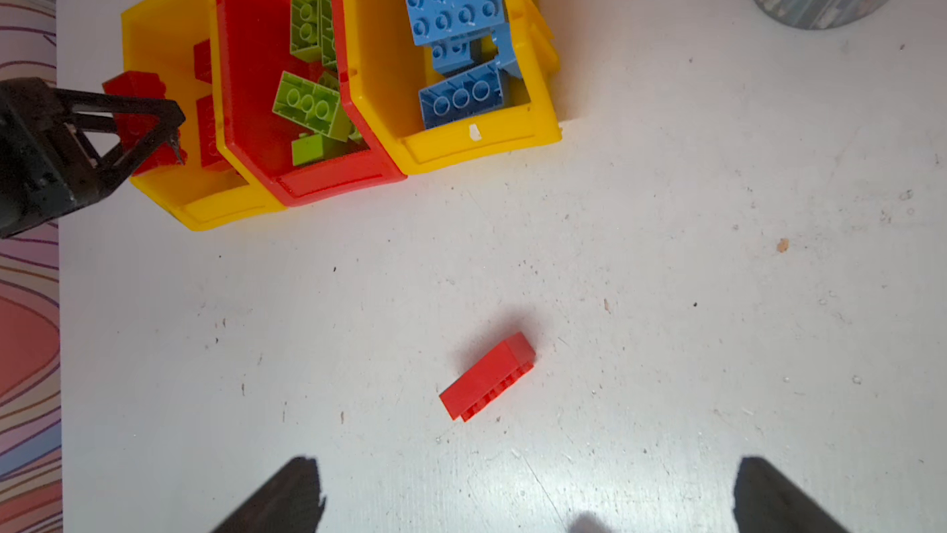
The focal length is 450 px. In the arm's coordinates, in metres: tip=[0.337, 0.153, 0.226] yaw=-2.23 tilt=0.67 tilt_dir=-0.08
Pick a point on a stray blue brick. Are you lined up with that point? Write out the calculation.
Stray blue brick: pixel (468, 94)
Where the gripper would land if lowered straight down: (649, 333)
Error right in the picture ≈ -0.115 m
Error up in the picture ≈ 0.154 m
Picture right, in the arm's axes = (cos(yaw), sin(yaw)) = (cos(-2.23), sin(-2.23)) = (-0.612, -0.790)
Picture up, in the arm's axes = (-sin(yaw), cos(yaw)) = (0.790, -0.612)
Move = error right × picture right + error up × picture up = -0.115 × (-0.612, -0.790) + 0.154 × (0.790, -0.612) = (0.192, -0.003) m
Goal = tip + move = (0.337, 0.153) + (0.192, -0.003) = (0.529, 0.150) m
Length of the move = √(0.192² + (-0.003)²) = 0.192 m
Lined up (within 0.02 m)? 0.192 ≥ 0.02, so no
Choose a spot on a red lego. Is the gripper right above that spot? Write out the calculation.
Red lego: pixel (509, 359)
Where the gripper would land if lowered straight down: (649, 333)
Error right in the picture ≈ -0.085 m
Error up in the picture ≈ -0.016 m
Picture right, in the arm's axes = (cos(yaw), sin(yaw)) = (cos(-2.23), sin(-2.23)) = (-0.612, -0.790)
Picture up, in the arm's axes = (-sin(yaw), cos(yaw)) = (0.790, -0.612)
Move = error right × picture right + error up × picture up = -0.085 × (-0.612, -0.790) + (-0.016) × (0.790, -0.612) = (0.039, 0.077) m
Goal = tip + move = (0.337, 0.153) + (0.039, 0.077) = (0.376, 0.230) m
Length of the move = √(0.039² + 0.077²) = 0.086 m
Lined up (within 0.02 m)? 0.086 ≥ 0.02, so no
